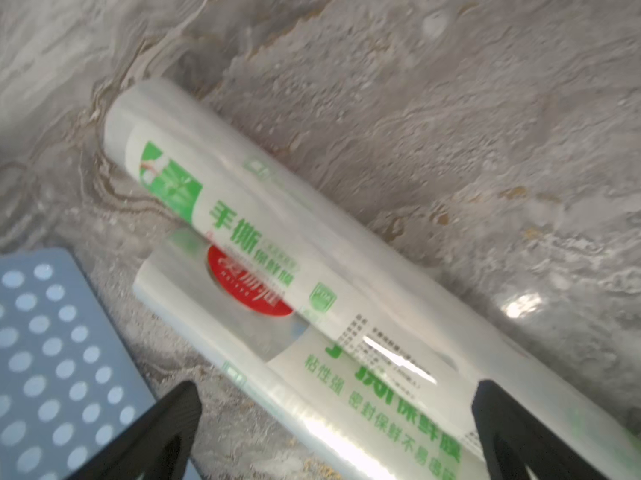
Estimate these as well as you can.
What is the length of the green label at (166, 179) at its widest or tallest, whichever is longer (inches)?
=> 1.3 inches
